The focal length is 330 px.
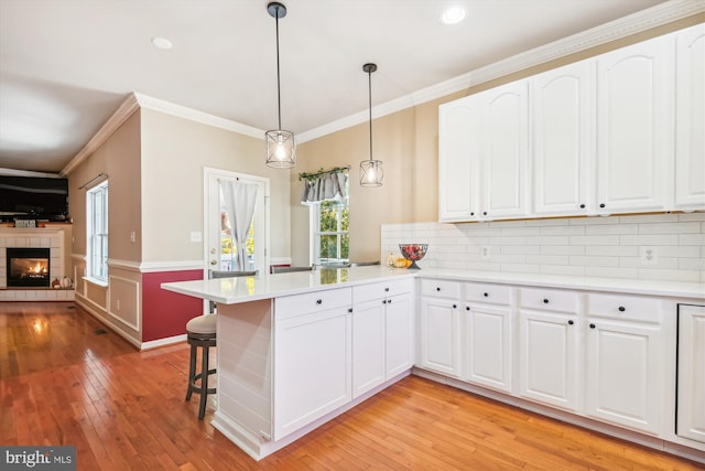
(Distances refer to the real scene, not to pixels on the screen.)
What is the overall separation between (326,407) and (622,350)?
1820 millimetres

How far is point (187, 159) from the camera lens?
3996 millimetres

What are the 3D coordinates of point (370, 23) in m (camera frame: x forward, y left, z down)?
(2.42, -0.13, -1.55)

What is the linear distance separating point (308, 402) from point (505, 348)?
144cm

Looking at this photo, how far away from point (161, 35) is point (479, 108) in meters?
2.59

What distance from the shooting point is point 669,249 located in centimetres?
219

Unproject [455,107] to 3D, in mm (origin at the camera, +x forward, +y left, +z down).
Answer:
(2902, -905, -1122)

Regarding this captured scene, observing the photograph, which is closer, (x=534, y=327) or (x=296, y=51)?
(x=534, y=327)

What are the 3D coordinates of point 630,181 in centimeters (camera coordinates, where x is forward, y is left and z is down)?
(210, -177, -34)

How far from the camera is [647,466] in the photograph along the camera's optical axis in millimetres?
1792

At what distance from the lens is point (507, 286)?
93.9 inches

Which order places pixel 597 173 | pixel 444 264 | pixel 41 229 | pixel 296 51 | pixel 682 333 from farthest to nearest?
pixel 41 229
pixel 444 264
pixel 296 51
pixel 597 173
pixel 682 333

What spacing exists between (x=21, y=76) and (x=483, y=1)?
4140mm

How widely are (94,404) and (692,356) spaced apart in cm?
385

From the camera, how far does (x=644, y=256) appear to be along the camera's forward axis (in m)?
2.28

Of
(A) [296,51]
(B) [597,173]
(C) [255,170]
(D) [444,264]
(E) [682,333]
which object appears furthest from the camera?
(C) [255,170]

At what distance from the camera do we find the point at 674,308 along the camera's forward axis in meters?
1.82

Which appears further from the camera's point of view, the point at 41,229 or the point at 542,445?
the point at 41,229

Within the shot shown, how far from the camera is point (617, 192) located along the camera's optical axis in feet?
7.06

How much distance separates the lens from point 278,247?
4.99 m

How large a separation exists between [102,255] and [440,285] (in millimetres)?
5354

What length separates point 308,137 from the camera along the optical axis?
4793mm

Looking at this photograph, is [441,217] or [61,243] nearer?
[441,217]
